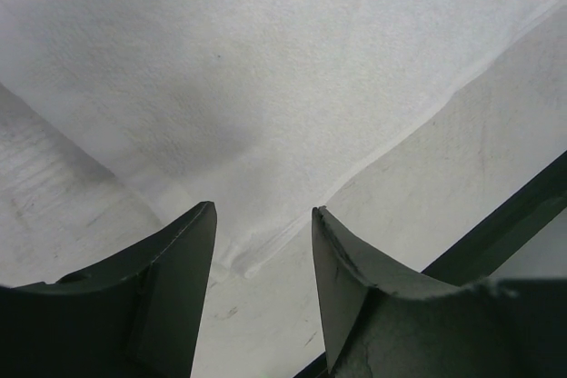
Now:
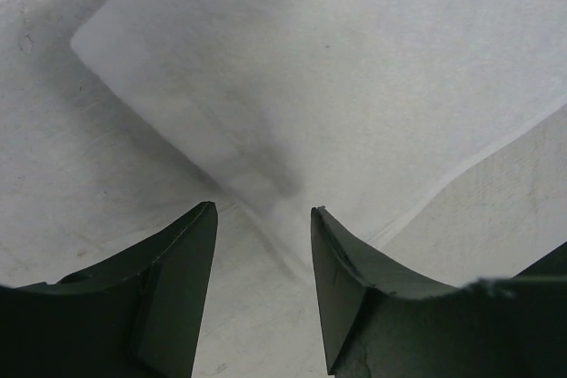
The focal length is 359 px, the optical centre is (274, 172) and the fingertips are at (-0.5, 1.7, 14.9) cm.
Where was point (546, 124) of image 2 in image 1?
[490, 90]
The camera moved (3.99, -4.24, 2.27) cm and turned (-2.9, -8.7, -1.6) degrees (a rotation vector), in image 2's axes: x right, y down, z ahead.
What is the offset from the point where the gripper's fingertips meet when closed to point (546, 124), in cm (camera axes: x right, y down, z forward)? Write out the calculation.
Same point in image 1: (490, 90)
Lens distortion: small
With the camera's turn undone = (490, 90) rotated by (2.9, 8.7, 1.6) degrees = (579, 68)
Parallax in y = 68 − 124 = -56 px
Pixels from centre = 68 − 172 = -104 px
Depth = (focal length × move down − pixels from centre × move ahead) / parallax = (359 × (-4.24) − (-104) × 2.27) / (-56) = (-1522.16 − (-236.08)) / (-56) = -1286.08 / (-56) = 23.0 cm
Right of the camera ≈ 17.8 cm
Down from the camera ≈ -3.1 cm
From the fingertips = (right, down, depth) − fingertips = (17.8, -3.1, 23.0) − (-0.5, 1.7, 14.9) = (18.3, -4.8, 8.1) cm
Would closing now pinch that exact spot? no
